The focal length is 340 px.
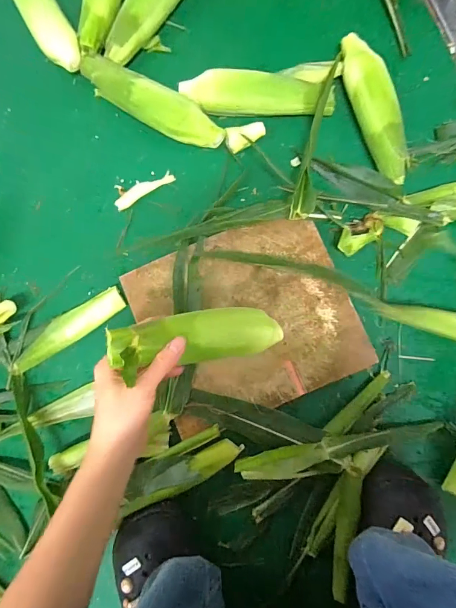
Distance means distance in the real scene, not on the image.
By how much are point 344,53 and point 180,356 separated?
0.51 m

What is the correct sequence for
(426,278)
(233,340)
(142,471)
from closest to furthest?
(233,340)
(142,471)
(426,278)

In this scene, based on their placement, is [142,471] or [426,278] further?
[426,278]

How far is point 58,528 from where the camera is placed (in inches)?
11.23

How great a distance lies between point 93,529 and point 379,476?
36.0 centimetres

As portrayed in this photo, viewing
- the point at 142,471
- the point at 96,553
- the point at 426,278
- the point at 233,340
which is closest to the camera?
the point at 96,553

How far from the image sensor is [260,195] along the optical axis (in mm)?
524

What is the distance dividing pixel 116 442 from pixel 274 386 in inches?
9.47

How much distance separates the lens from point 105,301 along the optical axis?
48.0 cm

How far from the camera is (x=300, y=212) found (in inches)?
18.49

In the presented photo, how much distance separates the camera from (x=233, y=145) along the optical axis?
0.52 meters

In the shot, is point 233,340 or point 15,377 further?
point 15,377

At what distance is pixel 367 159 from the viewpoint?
52.3 cm

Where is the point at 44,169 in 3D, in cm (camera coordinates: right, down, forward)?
(-28.5, -20.8, 53.2)

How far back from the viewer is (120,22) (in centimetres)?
50.6

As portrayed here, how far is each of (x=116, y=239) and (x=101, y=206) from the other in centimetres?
5.7

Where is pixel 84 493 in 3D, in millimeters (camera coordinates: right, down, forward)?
(-123, 162, 292)

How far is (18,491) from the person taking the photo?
1.542 ft

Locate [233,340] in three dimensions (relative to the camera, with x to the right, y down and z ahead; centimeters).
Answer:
(0.7, 4.2, 39.5)

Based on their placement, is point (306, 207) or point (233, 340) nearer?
point (233, 340)

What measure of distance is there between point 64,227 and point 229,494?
0.46 meters

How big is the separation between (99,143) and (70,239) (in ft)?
0.52

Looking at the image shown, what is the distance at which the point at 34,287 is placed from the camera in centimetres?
50.6
